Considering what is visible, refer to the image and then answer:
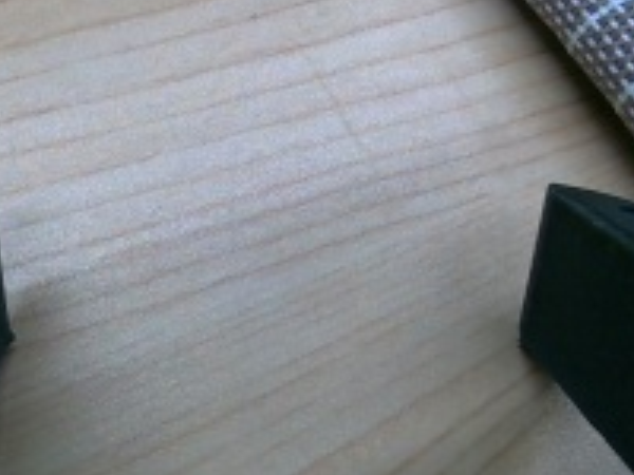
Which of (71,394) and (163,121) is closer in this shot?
(71,394)

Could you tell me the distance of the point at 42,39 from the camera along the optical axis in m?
0.118

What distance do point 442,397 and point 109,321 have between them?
4.9 centimetres

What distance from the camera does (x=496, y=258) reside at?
11.1cm

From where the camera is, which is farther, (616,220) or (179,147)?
(179,147)

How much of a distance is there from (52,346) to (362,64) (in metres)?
0.071

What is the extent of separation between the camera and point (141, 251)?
0.103m

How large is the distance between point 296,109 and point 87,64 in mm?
37

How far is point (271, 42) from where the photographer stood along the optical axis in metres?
0.123

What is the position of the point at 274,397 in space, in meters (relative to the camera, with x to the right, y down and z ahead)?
(-0.006, 0.023, 0.097)

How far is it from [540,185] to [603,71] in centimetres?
2.0

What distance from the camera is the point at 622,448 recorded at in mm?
82

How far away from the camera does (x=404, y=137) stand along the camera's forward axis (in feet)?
0.388

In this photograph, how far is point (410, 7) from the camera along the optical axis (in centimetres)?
13.1

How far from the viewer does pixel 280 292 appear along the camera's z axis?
103mm

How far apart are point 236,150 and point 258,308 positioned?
0.028 meters

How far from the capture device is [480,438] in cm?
9.8

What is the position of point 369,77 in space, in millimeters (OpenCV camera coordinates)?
(9, -28, 123)

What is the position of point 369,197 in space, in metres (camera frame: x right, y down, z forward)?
(0.008, -0.006, 0.112)
